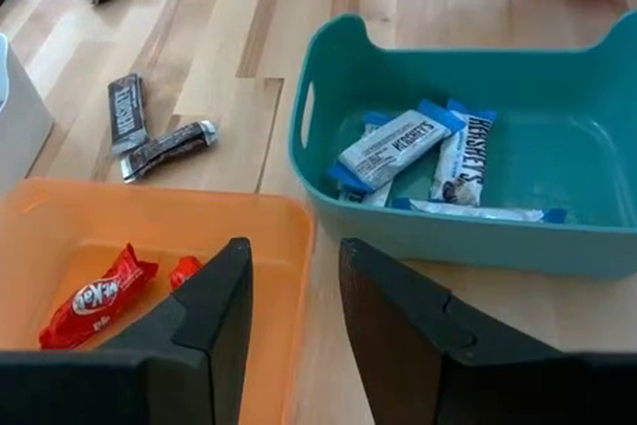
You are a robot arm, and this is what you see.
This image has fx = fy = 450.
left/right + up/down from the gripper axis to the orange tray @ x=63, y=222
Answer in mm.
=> 128 mm left and 65 mm down
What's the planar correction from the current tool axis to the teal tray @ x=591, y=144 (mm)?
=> 203 mm right and 22 mm down
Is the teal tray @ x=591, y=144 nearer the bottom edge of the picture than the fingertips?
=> no
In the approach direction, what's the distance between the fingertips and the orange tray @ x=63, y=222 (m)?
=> about 0.153 m
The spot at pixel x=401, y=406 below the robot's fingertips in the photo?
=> yes
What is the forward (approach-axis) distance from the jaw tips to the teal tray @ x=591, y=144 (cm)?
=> about 17.9 cm
